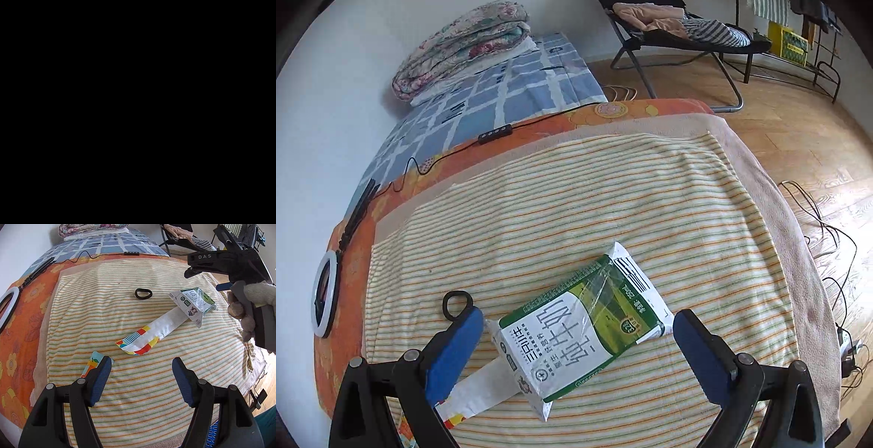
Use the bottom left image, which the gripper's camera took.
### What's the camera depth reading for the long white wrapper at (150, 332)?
19.5 cm

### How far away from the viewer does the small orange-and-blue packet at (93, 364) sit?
16.5 cm

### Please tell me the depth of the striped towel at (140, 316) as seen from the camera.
22.7 cm

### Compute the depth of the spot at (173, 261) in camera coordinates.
38.4 cm

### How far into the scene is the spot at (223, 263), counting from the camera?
10.3 cm

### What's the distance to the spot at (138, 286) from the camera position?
27.1 cm

